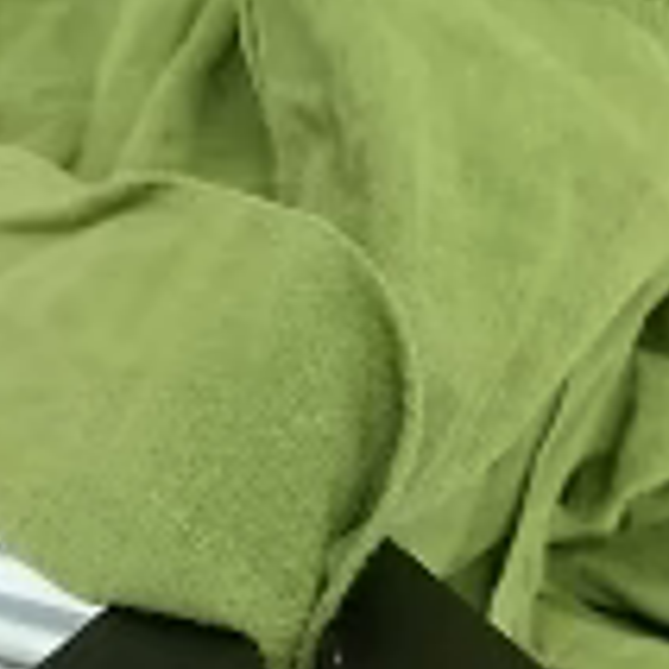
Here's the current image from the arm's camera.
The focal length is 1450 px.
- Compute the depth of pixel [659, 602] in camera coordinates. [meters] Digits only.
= 0.422
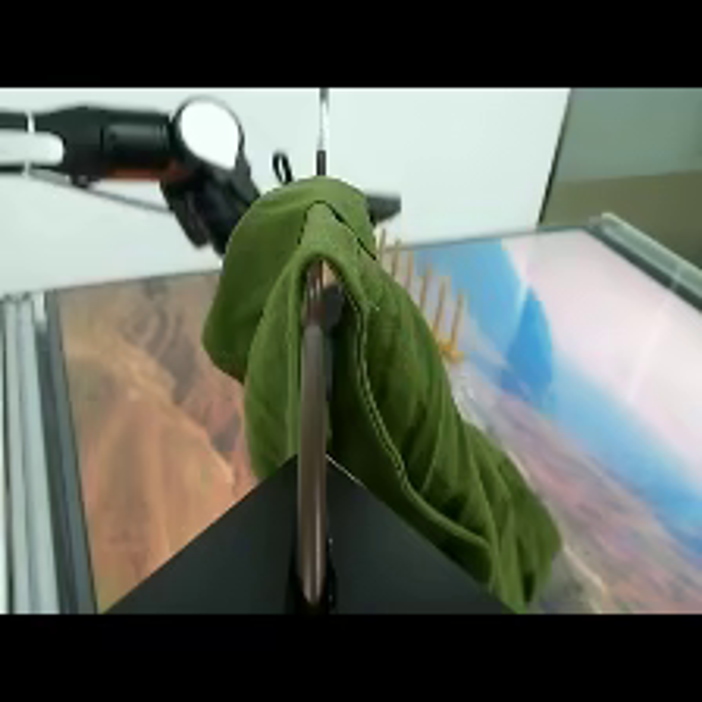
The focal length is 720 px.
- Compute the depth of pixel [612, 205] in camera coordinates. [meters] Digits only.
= 2.008
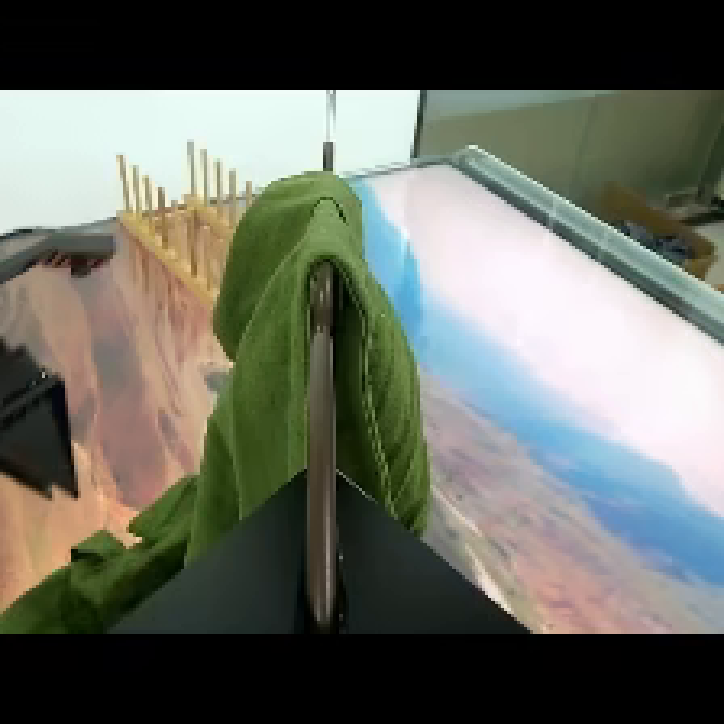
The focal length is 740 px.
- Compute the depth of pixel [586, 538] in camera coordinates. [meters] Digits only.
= 0.669
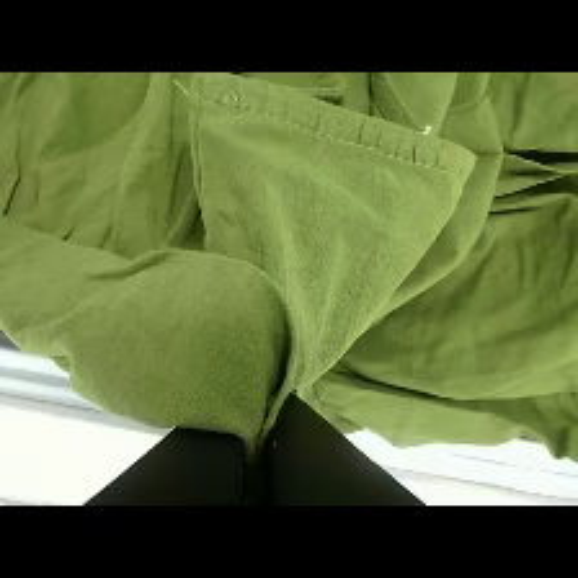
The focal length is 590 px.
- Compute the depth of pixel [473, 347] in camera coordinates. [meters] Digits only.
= 0.356
